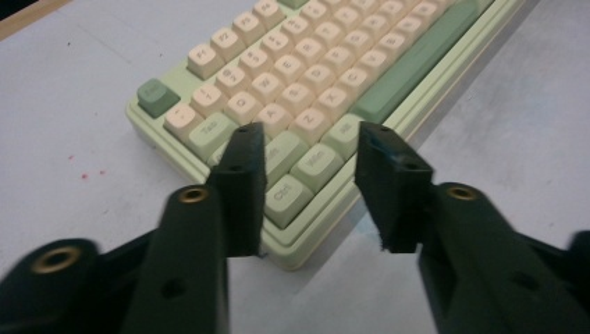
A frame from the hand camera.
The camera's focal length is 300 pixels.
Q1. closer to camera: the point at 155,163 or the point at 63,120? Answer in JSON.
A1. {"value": "point at 155,163"}

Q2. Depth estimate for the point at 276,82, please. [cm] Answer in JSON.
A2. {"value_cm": 17.5}

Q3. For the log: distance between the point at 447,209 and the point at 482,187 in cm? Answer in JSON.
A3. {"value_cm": 10.7}

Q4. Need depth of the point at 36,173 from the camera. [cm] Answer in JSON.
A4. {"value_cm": 20.4}

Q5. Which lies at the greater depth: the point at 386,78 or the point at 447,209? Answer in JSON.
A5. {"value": "point at 386,78"}

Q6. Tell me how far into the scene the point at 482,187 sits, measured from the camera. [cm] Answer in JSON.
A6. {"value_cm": 15.8}

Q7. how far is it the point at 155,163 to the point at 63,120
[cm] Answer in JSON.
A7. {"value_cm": 9.8}

